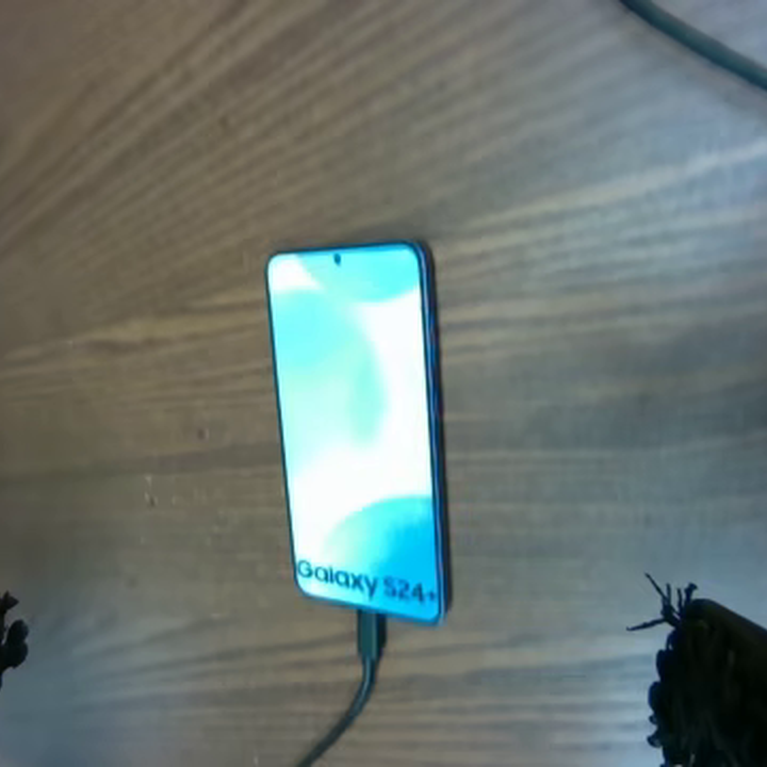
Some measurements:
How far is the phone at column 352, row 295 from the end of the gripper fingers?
19.7cm
